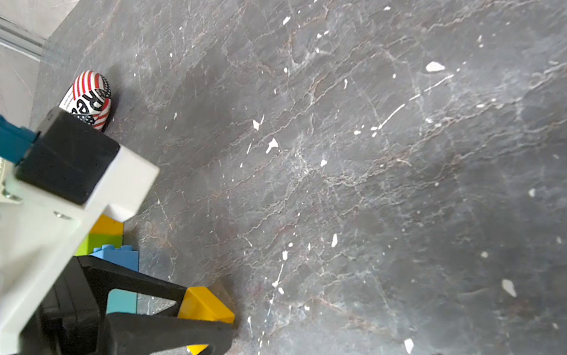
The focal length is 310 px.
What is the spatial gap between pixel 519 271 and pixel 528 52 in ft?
0.30

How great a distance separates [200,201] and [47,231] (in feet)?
0.43

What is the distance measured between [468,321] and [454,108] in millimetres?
94

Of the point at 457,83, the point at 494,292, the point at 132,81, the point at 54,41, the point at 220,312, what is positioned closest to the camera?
the point at 494,292

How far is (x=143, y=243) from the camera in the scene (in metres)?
0.30

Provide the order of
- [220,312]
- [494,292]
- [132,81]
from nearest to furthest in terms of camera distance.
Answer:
[494,292]
[220,312]
[132,81]

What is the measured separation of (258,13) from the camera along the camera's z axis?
0.846 ft

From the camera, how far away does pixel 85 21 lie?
0.52 m

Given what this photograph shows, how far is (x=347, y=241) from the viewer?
167mm

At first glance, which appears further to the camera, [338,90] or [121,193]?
[338,90]

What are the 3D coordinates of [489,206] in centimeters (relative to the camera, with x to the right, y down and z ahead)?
(9.2, 1.2, 12.7)

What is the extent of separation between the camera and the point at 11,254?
0.13m

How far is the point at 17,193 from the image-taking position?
124mm

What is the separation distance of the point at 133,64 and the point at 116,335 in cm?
32.1

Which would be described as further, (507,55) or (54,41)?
(54,41)

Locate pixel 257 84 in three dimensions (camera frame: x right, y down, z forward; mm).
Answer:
(-19, -65, 242)

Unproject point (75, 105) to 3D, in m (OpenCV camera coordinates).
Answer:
(-0.231, -0.074, 0.377)

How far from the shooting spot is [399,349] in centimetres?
13.8

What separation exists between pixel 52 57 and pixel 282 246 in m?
0.62

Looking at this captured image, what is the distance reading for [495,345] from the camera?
0.378ft

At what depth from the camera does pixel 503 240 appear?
0.12 metres

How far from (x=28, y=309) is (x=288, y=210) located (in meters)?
0.13

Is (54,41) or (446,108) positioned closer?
(446,108)
